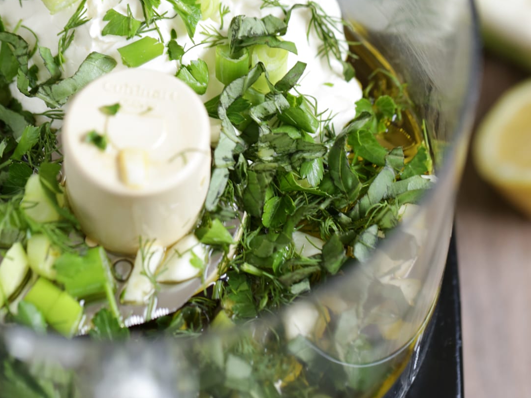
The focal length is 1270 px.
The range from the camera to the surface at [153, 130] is 13.9 inches.
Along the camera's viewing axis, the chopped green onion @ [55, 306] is 14.0 inches out.
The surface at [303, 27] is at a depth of 16.2 inches.
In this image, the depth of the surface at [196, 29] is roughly 15.7 inches.
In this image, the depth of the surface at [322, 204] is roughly 15.1 inches.
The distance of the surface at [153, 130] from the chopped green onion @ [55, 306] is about 2.2 inches.
